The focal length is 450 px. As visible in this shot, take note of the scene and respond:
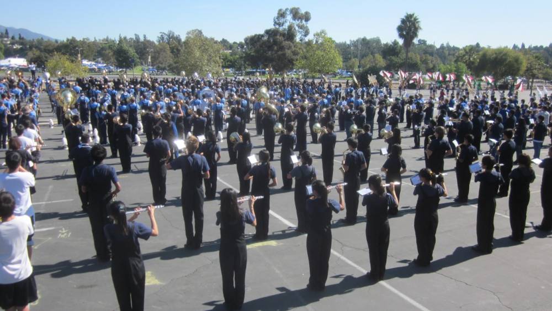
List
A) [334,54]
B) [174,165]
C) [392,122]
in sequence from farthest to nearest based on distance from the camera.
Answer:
[334,54]
[392,122]
[174,165]

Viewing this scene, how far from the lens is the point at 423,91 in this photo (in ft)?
181

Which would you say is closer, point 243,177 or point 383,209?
point 383,209

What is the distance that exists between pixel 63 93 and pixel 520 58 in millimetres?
56060

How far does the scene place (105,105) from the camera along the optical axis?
63.5 feet

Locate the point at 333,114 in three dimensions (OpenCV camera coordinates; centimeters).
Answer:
(264, -189, 2067)

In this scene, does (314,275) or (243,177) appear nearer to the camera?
(314,275)

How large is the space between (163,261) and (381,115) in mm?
14961

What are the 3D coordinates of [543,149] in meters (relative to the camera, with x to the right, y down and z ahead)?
(11.29, -0.23, 18.89)

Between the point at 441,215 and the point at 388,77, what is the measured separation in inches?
1432

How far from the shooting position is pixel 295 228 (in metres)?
9.11

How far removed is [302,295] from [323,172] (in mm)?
5676

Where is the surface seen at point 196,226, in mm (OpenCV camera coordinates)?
(-1392, 1252, 7863)

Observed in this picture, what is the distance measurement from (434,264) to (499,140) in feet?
32.4

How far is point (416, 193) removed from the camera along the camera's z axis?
7.17 m

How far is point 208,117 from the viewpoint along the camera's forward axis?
17688 millimetres

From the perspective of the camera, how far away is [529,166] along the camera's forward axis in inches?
327

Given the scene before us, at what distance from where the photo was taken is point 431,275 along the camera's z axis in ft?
23.1

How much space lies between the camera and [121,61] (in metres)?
78.4

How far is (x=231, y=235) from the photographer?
219 inches

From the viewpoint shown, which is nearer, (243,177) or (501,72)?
(243,177)

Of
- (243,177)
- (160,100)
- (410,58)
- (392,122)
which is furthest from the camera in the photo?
(410,58)

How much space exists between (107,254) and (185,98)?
1972 cm
